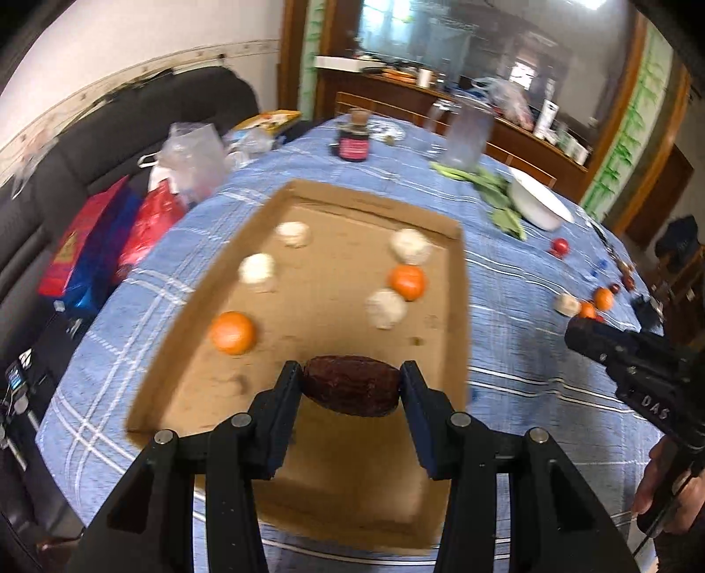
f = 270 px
Let me check the distance from point (178,295) to the cardboard tray @ (458,308). Give it in centimeters. A rough figure will do.
25

Say the depth of the dark red date @ (350,392). Give it in centimeters. A rough figure will do.
10

How far from the camera would you say the cardboard tray @ (458,308) is, in centimeters? A rough figure will do.
23

Give me the range from the camera to point (372,210). Give it in centimeters. A rough figure will do.
29

